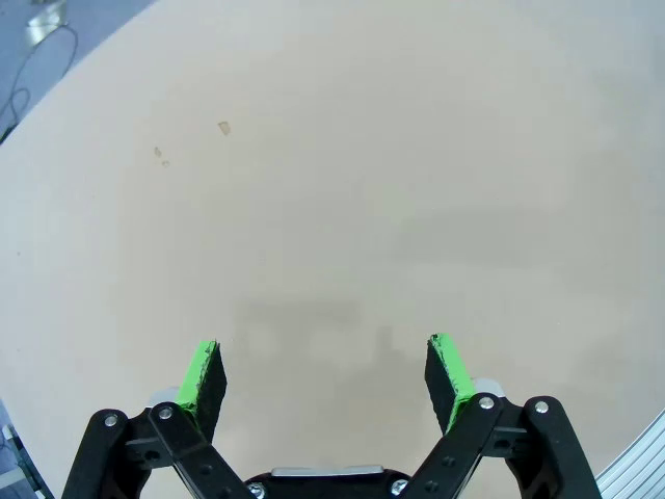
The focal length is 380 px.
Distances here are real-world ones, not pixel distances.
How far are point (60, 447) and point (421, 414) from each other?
1.075 ft

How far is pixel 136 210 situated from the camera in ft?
0.874

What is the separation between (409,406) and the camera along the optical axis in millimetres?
235

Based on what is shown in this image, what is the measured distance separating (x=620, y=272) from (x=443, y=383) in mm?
219

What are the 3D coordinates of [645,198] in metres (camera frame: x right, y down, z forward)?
(0.258, -0.047, 0.231)

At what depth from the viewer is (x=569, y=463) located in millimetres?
68

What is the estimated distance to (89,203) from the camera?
272 millimetres

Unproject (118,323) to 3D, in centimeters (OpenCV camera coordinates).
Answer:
(-16.7, 5.4, 26.0)

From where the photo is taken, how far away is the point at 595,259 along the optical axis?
0.232m

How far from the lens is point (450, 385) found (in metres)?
0.108

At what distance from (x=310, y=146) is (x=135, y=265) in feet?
0.524

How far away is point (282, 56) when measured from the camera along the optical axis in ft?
0.874

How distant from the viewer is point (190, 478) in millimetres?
71

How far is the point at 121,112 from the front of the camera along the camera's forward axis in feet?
0.910

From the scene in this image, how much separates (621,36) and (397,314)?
1.141 ft

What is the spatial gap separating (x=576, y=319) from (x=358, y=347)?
15.9 cm

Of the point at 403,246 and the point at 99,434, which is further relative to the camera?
the point at 403,246

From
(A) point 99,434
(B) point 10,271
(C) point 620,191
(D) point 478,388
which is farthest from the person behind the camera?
(B) point 10,271

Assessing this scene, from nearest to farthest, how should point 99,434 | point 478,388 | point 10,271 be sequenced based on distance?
point 99,434 < point 478,388 < point 10,271

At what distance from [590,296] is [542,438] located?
0.203 metres

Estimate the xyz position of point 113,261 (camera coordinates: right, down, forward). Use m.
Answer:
(-0.173, 0.005, 0.265)

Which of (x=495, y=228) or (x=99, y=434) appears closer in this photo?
(x=99, y=434)
